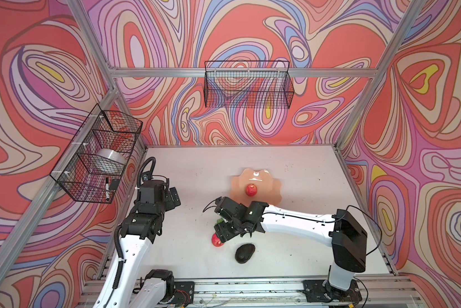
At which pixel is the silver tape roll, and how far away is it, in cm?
(110, 157), 75.1 cm
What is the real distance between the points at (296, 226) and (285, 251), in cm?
40.7
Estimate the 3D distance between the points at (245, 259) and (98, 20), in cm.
106.7
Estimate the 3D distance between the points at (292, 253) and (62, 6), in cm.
122.9
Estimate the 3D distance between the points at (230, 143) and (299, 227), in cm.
84.5
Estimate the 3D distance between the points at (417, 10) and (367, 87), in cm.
30.7
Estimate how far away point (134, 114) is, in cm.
110.0
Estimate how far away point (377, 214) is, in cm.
95.9
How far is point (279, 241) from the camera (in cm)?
88.0
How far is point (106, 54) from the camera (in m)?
0.868
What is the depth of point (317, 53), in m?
0.893
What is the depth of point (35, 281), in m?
0.571
